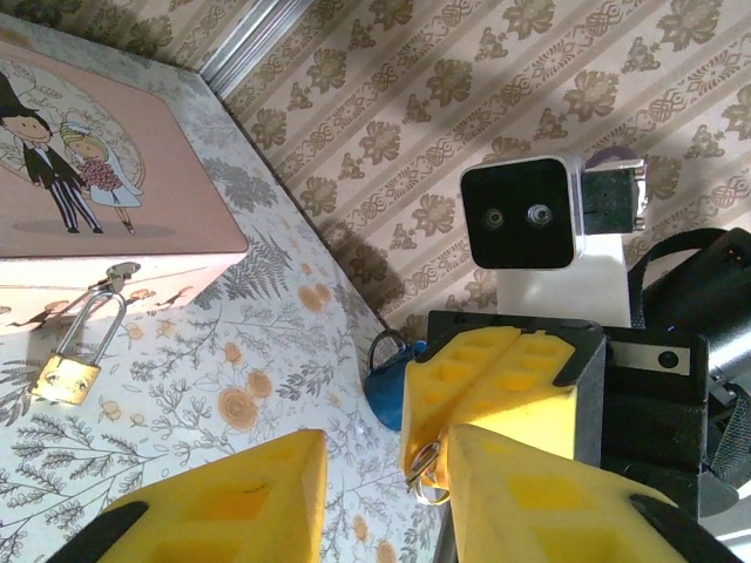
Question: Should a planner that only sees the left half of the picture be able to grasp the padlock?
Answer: Yes.

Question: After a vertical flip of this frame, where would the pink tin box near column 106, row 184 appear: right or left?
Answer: Left.

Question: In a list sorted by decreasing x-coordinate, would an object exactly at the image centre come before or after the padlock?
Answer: Before.

